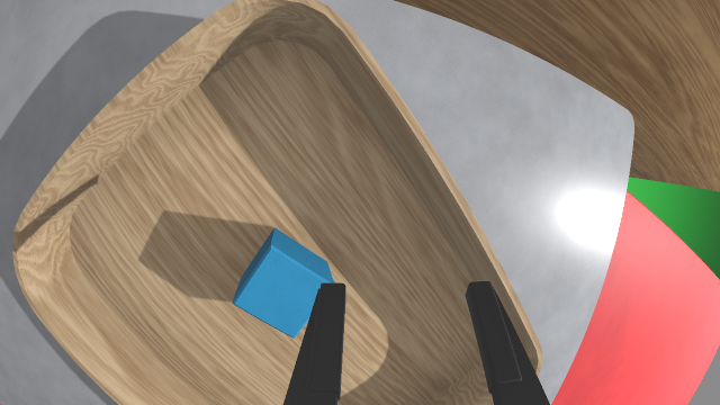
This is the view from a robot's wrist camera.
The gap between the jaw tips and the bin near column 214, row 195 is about 0.120 m.
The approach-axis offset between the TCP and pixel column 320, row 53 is 0.112 m.
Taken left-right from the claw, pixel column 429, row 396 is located 0.039 m right.
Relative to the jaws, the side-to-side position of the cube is 0.051 m left.
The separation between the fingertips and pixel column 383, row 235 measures 0.092 m.
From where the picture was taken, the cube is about 0.144 m away.
